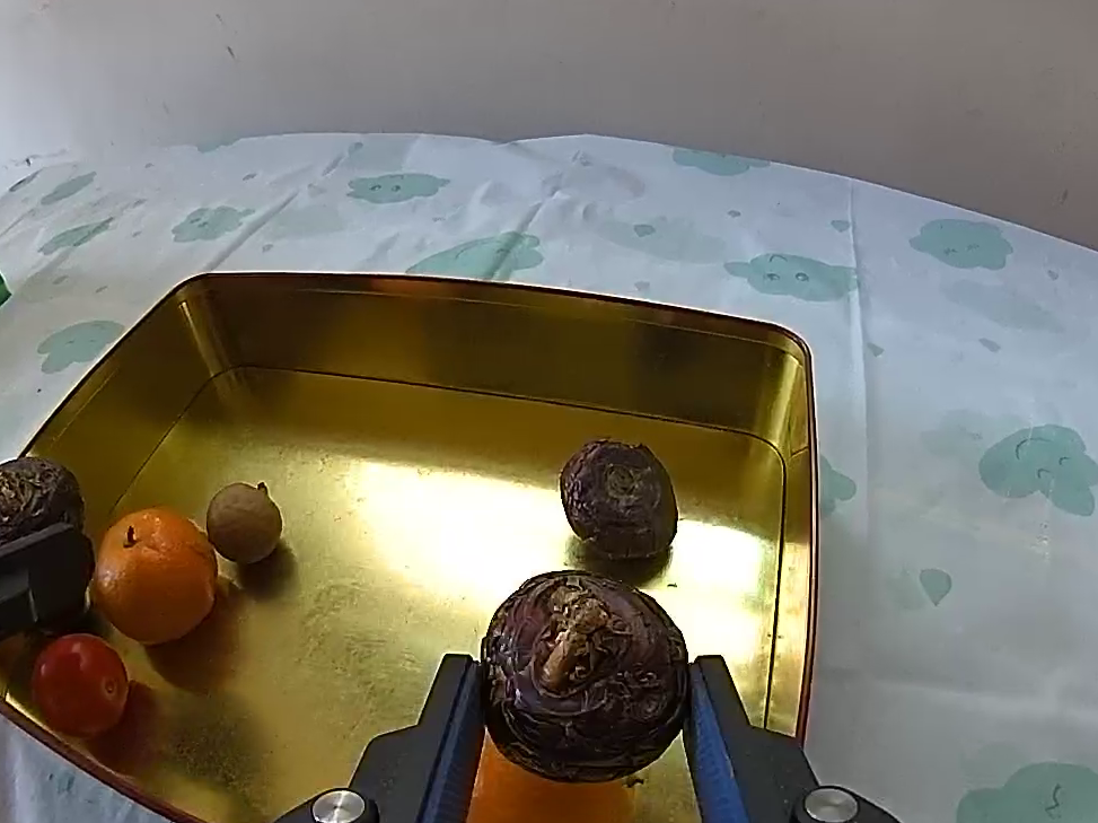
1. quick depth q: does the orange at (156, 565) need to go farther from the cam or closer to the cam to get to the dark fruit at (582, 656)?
closer
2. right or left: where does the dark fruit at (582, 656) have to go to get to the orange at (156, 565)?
left
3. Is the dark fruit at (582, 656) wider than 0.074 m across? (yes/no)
no
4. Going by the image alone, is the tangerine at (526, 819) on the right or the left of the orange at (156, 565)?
right
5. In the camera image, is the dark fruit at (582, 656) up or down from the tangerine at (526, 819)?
up
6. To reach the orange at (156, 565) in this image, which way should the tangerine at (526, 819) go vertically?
up
